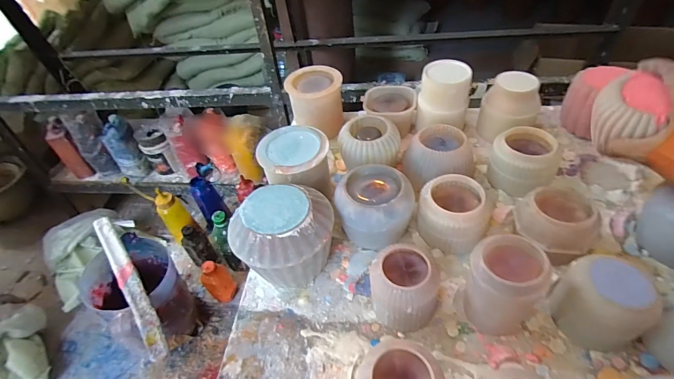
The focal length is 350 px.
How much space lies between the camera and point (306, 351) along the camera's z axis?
0.407 m

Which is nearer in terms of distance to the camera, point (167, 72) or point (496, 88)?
point (496, 88)

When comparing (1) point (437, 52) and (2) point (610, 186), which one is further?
(1) point (437, 52)

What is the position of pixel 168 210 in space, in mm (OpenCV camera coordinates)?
(-422, 54, 887)

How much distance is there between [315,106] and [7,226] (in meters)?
2.011

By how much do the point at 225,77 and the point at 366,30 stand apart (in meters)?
0.993

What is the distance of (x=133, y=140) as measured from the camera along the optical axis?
4.140 ft

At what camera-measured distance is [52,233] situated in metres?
1.368

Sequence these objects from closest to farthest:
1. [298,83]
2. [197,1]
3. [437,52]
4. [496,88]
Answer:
[496,88], [298,83], [197,1], [437,52]

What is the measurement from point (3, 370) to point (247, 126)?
45.25 inches

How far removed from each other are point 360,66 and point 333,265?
1965 millimetres

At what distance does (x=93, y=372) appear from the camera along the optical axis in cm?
122.2

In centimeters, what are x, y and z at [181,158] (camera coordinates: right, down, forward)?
(-53.6, -10.8, 121.9)

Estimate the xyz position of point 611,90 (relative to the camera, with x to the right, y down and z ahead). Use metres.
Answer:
(0.318, -0.115, 0.410)

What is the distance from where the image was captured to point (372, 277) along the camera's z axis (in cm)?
38.9

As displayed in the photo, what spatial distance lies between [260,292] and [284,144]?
0.678 feet

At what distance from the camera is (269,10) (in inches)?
62.19

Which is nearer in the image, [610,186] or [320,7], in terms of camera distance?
[610,186]

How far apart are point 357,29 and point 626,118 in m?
2.132

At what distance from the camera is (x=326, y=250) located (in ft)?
1.470

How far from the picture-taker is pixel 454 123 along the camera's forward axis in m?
0.595

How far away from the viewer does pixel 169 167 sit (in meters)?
1.315

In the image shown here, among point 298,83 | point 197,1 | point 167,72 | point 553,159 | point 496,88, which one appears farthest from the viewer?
point 167,72
